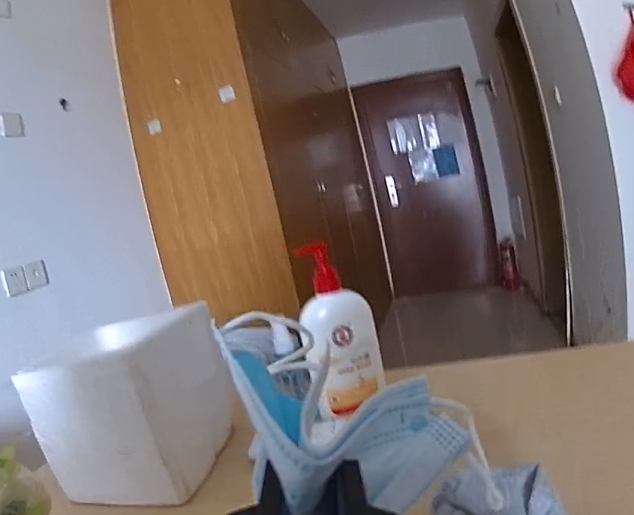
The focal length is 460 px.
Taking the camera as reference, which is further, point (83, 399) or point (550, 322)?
point (550, 322)

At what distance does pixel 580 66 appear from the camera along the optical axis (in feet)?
4.672

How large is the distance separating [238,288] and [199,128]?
0.695 meters

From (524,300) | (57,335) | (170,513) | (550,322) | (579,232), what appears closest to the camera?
(170,513)

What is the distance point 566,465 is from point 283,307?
1589mm

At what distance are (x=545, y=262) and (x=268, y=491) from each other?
3.122 m

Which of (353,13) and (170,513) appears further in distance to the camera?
(353,13)

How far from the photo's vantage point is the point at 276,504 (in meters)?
0.089

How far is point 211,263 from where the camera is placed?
190.8 cm

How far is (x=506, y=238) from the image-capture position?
3.921 metres

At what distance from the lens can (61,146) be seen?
147.6 cm

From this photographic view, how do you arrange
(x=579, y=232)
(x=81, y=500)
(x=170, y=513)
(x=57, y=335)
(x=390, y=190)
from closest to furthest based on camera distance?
(x=170, y=513) < (x=81, y=500) < (x=57, y=335) < (x=579, y=232) < (x=390, y=190)

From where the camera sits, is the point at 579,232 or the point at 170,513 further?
the point at 579,232

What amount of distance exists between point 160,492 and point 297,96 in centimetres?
231.0

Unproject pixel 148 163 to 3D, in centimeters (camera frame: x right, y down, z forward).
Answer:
(-72.8, -43.9, 190.3)

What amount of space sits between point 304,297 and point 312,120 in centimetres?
118.8

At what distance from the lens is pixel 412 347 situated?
9.409ft

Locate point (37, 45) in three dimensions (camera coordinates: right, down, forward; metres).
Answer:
(-1.031, -0.876, 1.389)

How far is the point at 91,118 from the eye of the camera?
166.1 cm

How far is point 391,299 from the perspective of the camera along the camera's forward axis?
419.3 cm

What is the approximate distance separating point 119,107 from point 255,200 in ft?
2.554

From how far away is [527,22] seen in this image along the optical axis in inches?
75.77

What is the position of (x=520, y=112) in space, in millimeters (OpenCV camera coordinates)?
(1294, -996, 2691)
